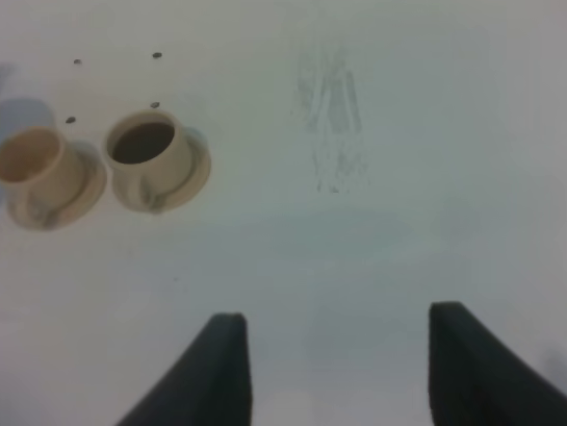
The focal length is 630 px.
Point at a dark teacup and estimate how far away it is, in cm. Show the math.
Location: (146, 147)
Opposite edges: (128, 118), (167, 197)
Size in the image = sqrt((167 - 128)**2 + (197 - 118)**2) = 88 px
Physical size ~ 6.5 cm
Distance from the camera = focal length * physical size / size in the image = 630 * 6.5 / 88 = 46.5 cm
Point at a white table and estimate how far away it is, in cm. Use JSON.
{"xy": [421, 166], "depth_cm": 45.2}
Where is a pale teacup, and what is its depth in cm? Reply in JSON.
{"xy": [31, 160], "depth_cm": 47.2}
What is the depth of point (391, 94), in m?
0.502
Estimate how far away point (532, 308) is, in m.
0.374
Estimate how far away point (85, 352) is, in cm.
39.4
